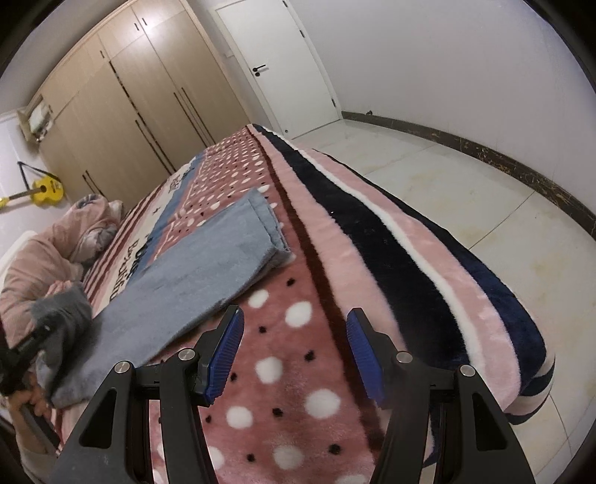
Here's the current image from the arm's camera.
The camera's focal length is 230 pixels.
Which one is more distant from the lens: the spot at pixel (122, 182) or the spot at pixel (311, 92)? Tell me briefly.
I think the spot at pixel (311, 92).

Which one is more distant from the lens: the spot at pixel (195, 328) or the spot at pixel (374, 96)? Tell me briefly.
I think the spot at pixel (374, 96).

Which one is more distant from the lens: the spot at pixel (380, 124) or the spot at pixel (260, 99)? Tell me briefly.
I think the spot at pixel (260, 99).

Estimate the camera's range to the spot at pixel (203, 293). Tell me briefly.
Looks like 0.7 feet.

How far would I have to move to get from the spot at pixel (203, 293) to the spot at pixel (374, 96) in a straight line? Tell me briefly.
My estimate is 7.4 feet.

